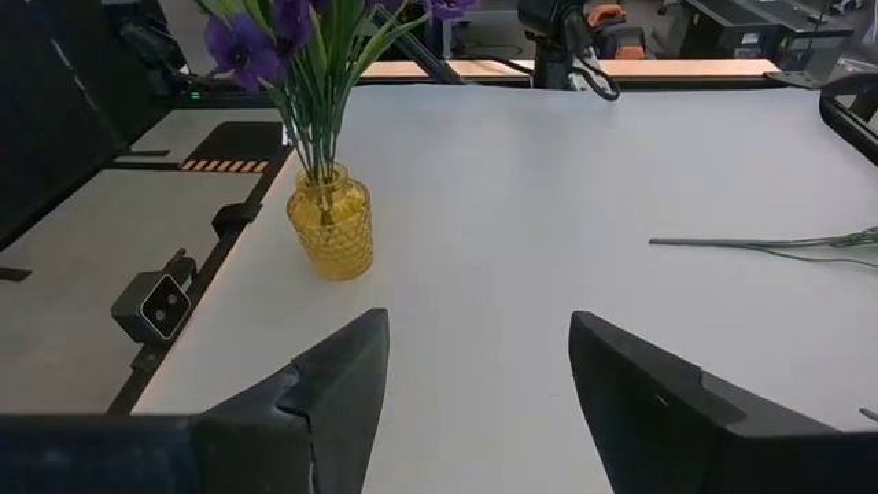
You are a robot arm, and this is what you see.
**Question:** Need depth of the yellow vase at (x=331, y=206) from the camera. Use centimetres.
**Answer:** 38.3 centimetres

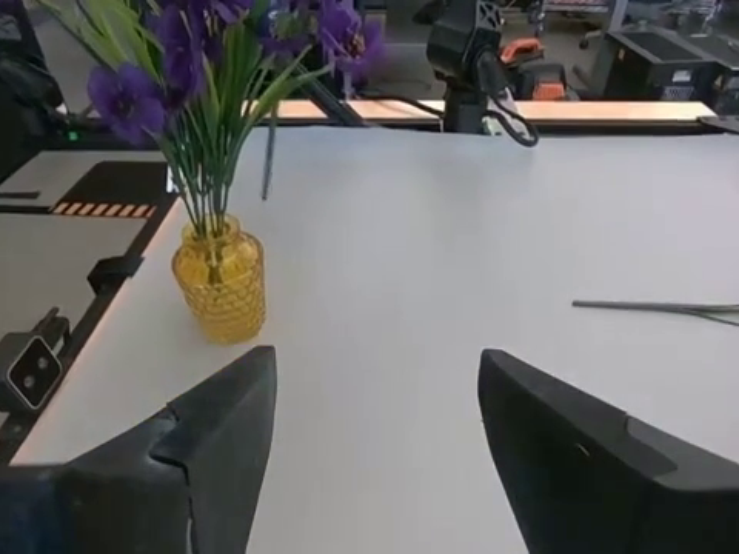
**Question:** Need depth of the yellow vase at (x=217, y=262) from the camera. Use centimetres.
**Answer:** 39.0 centimetres

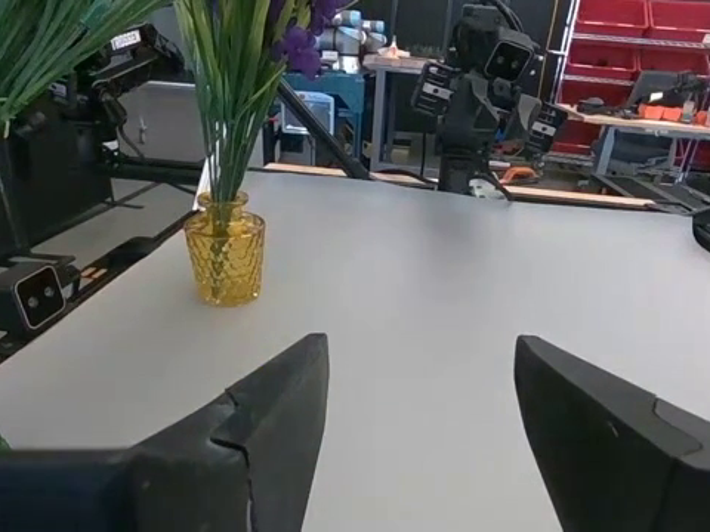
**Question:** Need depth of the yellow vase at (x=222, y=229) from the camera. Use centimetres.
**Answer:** 43.3 centimetres

